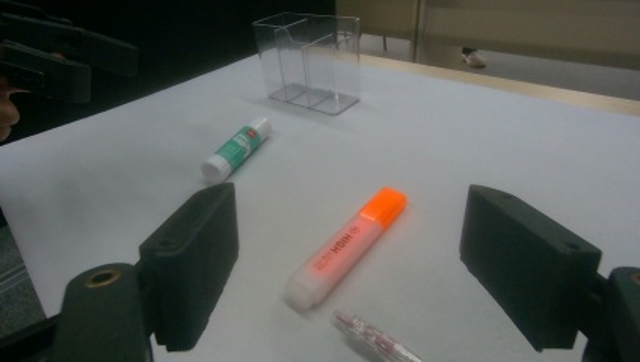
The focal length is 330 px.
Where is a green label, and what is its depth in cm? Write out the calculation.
Position in the image: (245, 141)
Opposite edges: (232, 137), (249, 155)
Apparent span = √((249 - 232)² + (155 - 137)²) = 25 px
True span ≈ 2.4 cm
Depth = focal length · true span / apparent span = 330 · 2.4 / 25 = 31.7 cm
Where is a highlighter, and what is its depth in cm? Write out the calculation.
Position in the image: (316, 276)
Opposite edges: (332, 236), (358, 260)
Apparent span = √((358 - 332)² + (260 - 236)²) = 35 px
True span ≈ 2.4 cm
Depth = focal length · true span / apparent span = 330 · 2.4 / 35 = 22.6 cm
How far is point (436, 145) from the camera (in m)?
0.338
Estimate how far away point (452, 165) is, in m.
0.309
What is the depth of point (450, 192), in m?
0.280
